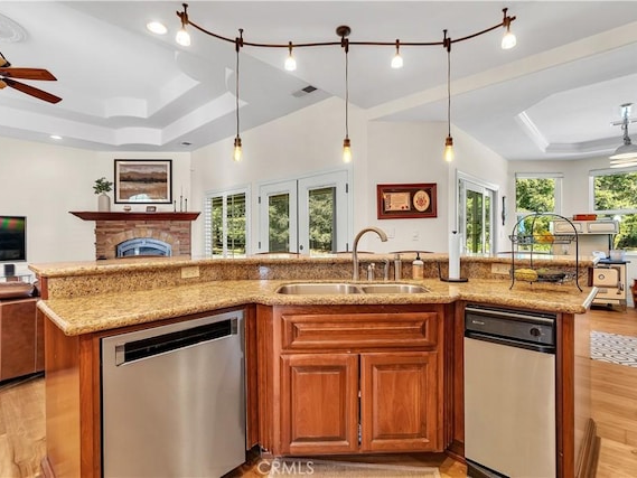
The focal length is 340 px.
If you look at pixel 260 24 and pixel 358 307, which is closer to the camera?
pixel 358 307

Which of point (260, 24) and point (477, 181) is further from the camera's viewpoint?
point (477, 181)

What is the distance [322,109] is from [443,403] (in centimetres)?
354

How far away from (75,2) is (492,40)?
2.75 m

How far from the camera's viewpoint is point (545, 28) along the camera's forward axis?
7.63 feet

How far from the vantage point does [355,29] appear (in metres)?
2.38

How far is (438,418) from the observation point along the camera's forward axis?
1708mm

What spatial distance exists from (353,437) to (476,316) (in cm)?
86

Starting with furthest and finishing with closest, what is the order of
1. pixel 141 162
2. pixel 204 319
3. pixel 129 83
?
pixel 141 162, pixel 129 83, pixel 204 319

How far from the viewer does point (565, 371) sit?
144 centimetres

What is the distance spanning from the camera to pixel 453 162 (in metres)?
4.07

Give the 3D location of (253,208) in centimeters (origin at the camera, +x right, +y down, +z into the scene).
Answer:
(-100, -46, 527)

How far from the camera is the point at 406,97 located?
11.5 ft

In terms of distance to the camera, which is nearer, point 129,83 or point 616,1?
point 616,1

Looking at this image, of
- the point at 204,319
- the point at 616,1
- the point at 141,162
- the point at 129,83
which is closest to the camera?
the point at 204,319

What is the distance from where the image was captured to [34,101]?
187 inches

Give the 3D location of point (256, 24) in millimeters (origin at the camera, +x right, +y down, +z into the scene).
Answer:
(-416, -1457, 2322)

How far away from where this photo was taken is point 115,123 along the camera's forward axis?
5528 mm

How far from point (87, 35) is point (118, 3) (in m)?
1.53

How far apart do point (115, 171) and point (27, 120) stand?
1.44 metres

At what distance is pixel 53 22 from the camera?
3035 millimetres

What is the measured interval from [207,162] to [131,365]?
530cm

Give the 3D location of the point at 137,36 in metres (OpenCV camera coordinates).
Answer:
(-1.71, -1.92, 3.26)
